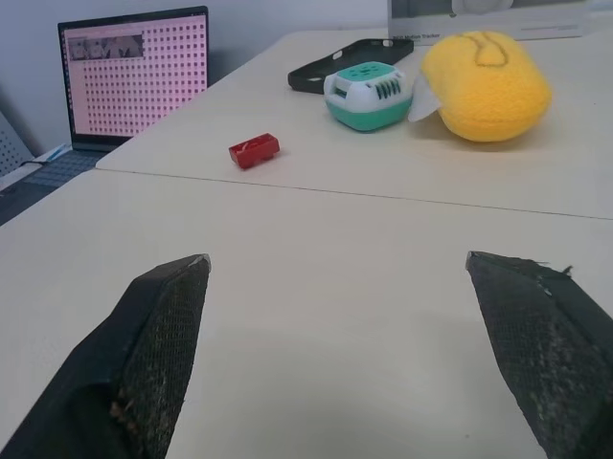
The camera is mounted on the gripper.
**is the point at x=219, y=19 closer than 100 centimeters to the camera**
Yes.

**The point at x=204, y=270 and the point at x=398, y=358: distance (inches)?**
2.9 inches.

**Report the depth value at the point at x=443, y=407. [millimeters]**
112 millimeters.

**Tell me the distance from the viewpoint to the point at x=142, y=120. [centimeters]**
75.5 centimeters.

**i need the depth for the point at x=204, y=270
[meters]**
0.096 meters.

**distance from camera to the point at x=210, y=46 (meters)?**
0.707 meters.

